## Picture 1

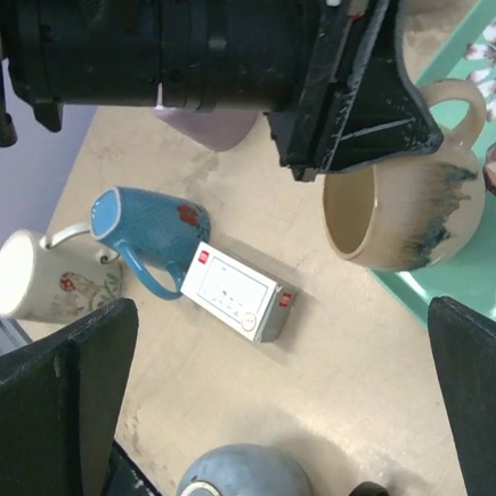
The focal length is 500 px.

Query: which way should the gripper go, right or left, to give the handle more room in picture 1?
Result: Left
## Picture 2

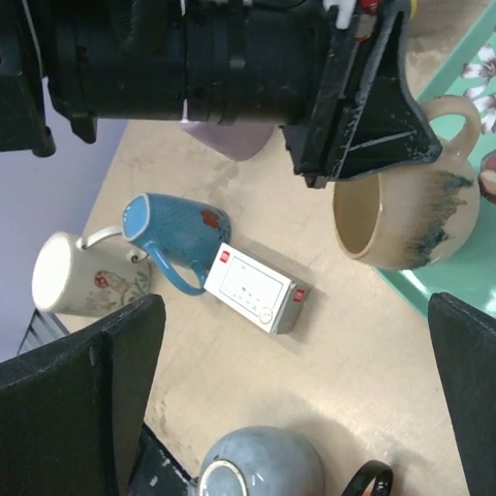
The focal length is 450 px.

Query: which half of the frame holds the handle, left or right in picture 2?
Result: Right
